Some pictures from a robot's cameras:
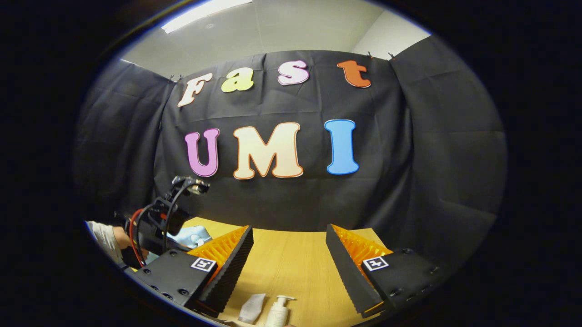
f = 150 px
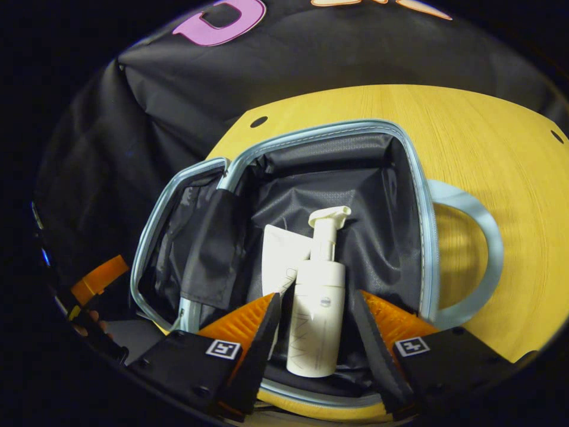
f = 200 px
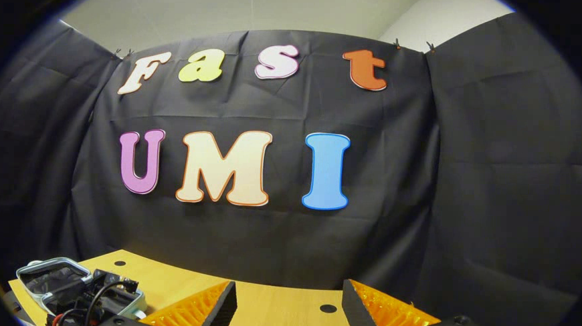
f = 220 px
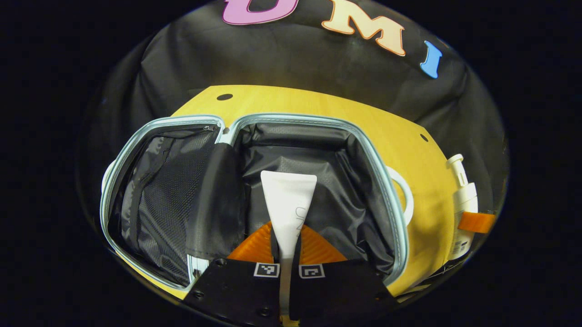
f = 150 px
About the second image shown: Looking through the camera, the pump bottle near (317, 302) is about 5.4 inches away.
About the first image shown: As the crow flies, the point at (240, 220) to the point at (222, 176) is 13.0 inches.
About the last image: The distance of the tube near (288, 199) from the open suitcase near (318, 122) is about 6.9 inches.
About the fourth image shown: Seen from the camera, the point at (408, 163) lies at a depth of 13.0 inches.
